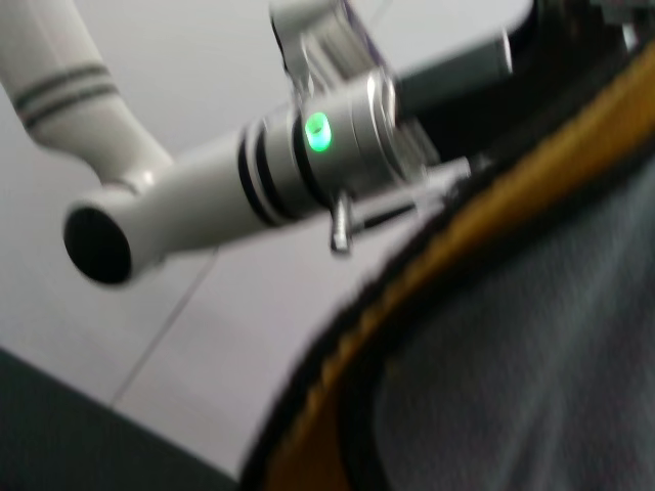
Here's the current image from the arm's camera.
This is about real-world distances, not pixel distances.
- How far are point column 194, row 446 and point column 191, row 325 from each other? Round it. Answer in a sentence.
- The distance separating point column 194, row 446 and point column 191, row 325 is roughly 0.14 meters.
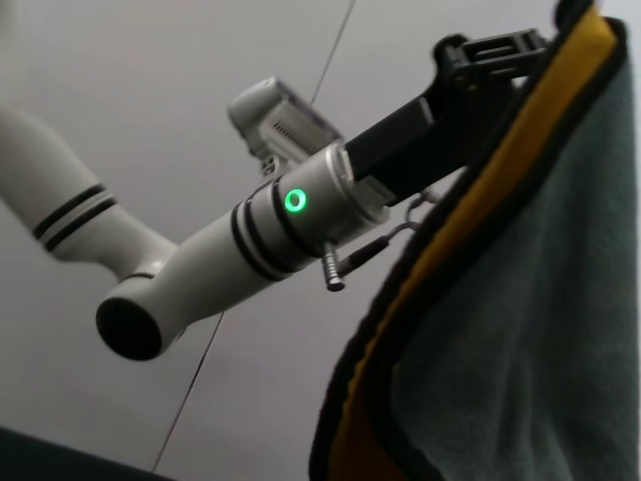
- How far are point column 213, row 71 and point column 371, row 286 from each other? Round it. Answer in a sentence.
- The distance separating point column 213, row 71 and point column 371, row 286 is roughly 0.34 meters.
